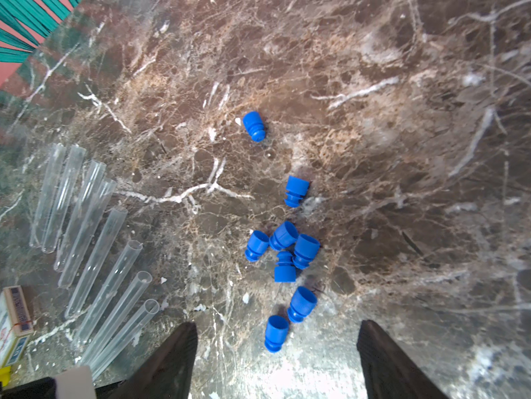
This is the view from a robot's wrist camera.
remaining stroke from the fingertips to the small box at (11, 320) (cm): 14.9
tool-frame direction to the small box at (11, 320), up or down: down
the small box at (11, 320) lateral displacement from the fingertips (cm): left by 37.4
